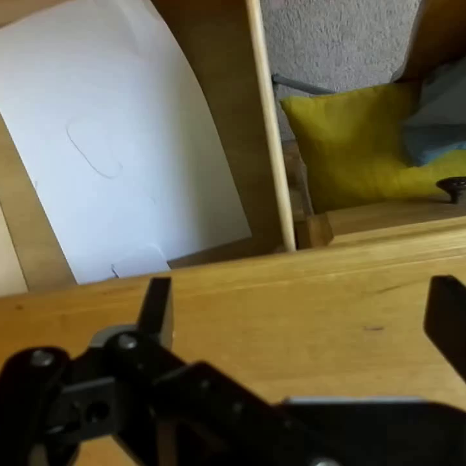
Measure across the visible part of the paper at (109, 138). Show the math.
Physical span ≈ 21.3 cm
Edges: (30, 177), (202, 93)
Apparent span = √((202 − 30)² + (177 − 93)²) = 191 px
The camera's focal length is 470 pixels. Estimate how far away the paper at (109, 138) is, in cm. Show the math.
Distance from the camera = focal length × physical span ÷ apparent span = 470 × 21.3 ÷ 191 = 52.4 cm
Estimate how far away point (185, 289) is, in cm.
37.5
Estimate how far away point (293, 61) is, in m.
1.022
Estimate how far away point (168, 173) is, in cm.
50.6
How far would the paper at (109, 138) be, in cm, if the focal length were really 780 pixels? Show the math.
Distance from the camera = focal length × physical span ÷ apparent span = 780 × 21.3 ÷ 191 = 87.0 cm
